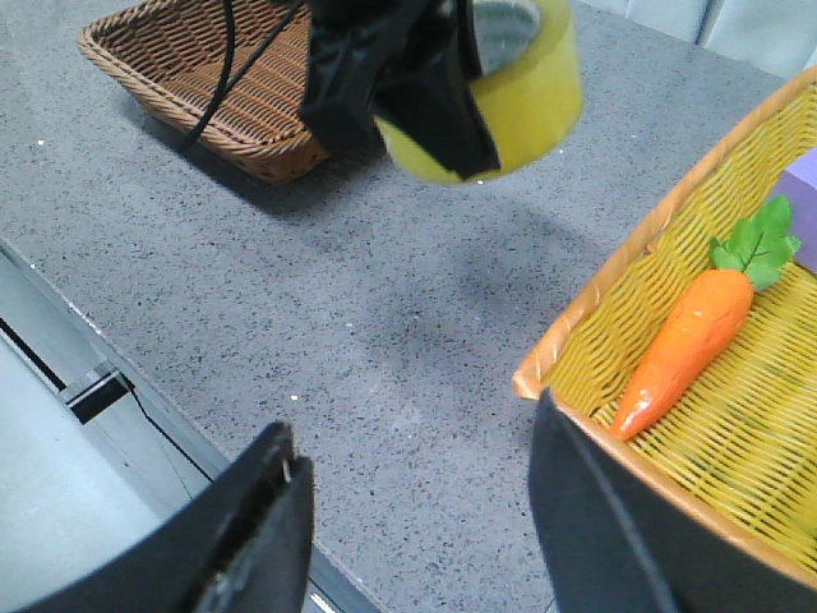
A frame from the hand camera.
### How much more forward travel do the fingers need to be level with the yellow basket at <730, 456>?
20.0 cm

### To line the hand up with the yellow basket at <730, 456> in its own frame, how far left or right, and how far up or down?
right 17.6 cm, then down 13.8 cm

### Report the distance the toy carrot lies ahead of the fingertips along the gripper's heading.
24.9 cm

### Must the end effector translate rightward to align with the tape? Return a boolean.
true

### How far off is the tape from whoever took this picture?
28.4 cm

